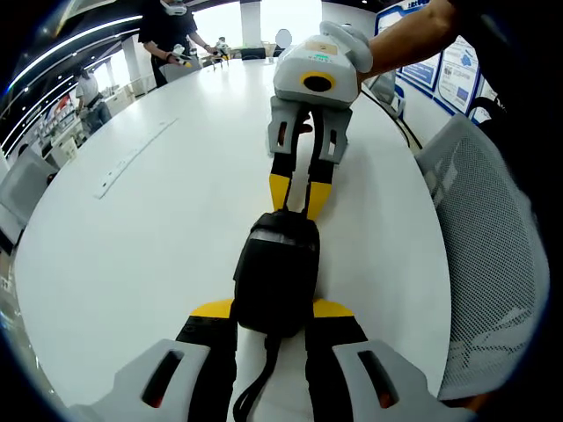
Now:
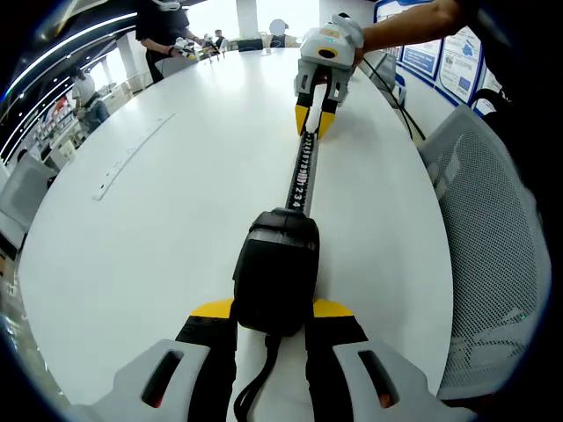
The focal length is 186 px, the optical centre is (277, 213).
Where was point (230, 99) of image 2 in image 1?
[232, 107]
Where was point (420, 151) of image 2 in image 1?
[417, 160]
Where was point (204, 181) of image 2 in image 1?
[206, 185]
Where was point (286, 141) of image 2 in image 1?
hidden
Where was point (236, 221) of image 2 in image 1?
[237, 224]
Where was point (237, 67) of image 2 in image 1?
[239, 75]
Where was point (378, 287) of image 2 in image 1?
[376, 289]
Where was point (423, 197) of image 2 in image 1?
[420, 203]
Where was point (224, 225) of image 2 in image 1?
[226, 227]
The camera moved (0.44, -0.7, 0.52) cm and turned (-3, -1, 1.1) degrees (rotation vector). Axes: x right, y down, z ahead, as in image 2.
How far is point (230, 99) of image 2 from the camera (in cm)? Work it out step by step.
Match in image 1: (232, 107)
Lens distortion: too large to triangulate
Depth ≈ 41.0 cm
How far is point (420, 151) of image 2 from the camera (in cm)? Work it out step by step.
Match in image 1: (417, 160)
Lens distortion: too large to triangulate
Depth ≈ 29.2 cm
